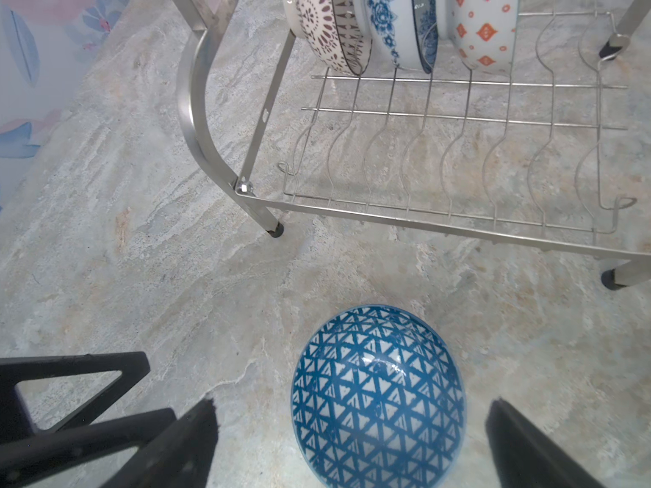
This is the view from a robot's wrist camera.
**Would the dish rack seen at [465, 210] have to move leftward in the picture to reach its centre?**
yes

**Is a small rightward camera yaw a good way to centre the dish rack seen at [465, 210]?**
yes

